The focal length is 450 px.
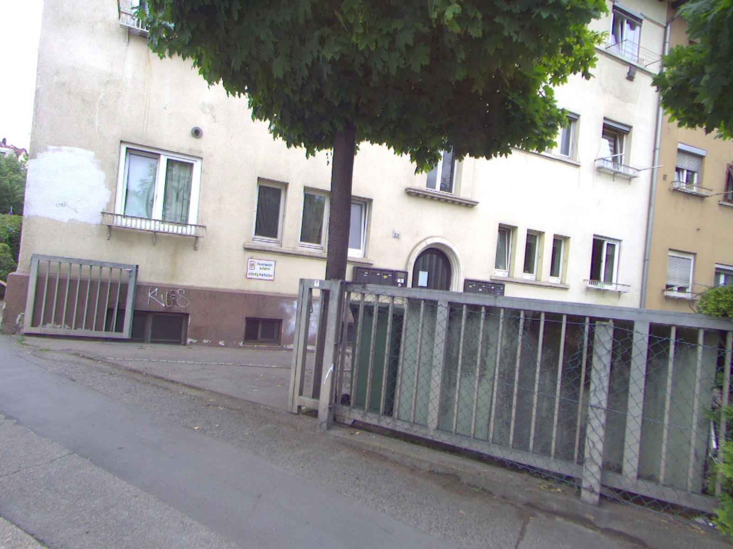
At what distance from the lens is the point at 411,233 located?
9279 mm

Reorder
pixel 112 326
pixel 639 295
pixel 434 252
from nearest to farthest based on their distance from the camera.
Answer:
pixel 112 326 → pixel 434 252 → pixel 639 295

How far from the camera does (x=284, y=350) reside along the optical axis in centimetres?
808

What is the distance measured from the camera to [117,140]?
23.1 ft

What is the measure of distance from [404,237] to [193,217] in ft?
13.3

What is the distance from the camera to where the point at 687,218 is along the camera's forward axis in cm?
1315

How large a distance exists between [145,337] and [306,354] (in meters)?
2.68

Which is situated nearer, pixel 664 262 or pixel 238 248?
pixel 238 248

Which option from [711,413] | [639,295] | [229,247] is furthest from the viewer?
[639,295]

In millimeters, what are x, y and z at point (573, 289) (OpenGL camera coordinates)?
(5169, -375, -11325)

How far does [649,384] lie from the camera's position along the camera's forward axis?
283 cm

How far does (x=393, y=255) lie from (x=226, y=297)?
3.35 metres

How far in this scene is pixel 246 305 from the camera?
307 inches

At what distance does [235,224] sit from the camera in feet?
25.6

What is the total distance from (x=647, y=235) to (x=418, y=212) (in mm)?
7351

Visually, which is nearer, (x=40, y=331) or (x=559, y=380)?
(x=559, y=380)

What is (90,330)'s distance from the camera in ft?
22.3

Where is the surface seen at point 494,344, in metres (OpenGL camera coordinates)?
(0.96, -0.51, -3.37)

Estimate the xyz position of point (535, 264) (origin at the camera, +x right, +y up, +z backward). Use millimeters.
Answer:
(4075, 225, -10929)

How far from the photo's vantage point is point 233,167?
7.79 meters

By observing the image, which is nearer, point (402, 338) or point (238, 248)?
point (402, 338)

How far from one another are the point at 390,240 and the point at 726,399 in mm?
6472

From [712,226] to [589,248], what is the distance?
5112mm
